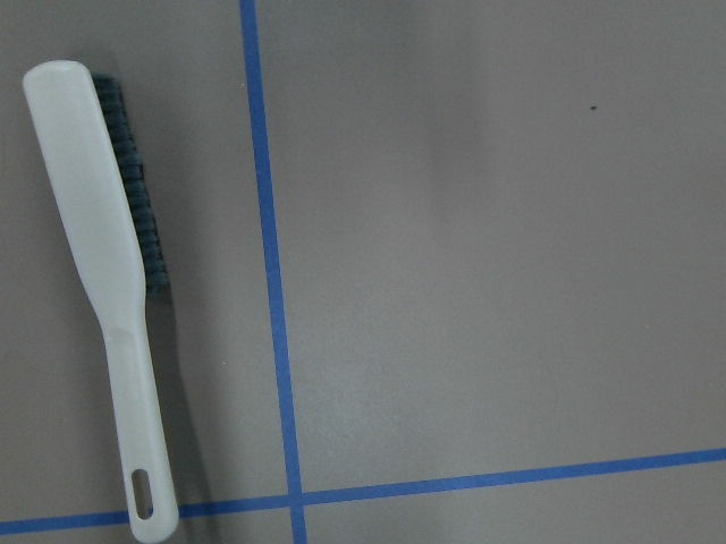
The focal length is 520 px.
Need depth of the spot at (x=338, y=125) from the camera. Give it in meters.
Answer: Around 0.356m.
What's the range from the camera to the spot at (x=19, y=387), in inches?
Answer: Around 14.4in.
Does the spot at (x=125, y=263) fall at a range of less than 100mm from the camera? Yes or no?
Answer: No.
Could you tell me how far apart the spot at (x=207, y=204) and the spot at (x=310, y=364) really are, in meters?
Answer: Around 0.133m.
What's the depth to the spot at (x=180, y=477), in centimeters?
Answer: Around 38.1cm.
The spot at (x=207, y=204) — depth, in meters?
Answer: Around 0.358m.
